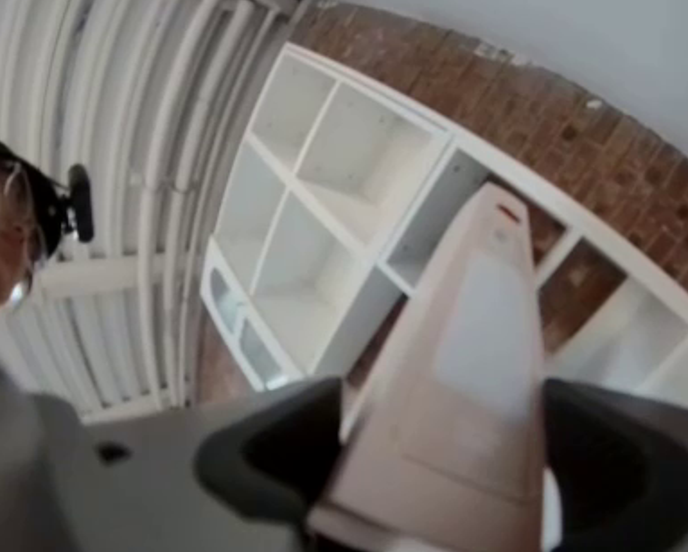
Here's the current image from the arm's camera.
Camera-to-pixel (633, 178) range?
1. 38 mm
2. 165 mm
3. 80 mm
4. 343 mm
4

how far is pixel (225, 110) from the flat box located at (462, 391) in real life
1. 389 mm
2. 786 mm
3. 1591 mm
3

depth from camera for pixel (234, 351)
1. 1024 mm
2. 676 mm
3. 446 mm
1

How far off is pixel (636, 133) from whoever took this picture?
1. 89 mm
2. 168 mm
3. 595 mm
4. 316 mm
4

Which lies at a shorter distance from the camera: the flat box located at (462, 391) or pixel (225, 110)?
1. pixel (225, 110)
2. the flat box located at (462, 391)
2

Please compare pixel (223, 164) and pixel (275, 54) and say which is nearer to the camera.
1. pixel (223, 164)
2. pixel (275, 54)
2

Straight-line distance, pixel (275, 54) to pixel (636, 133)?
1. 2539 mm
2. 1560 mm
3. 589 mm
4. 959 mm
2

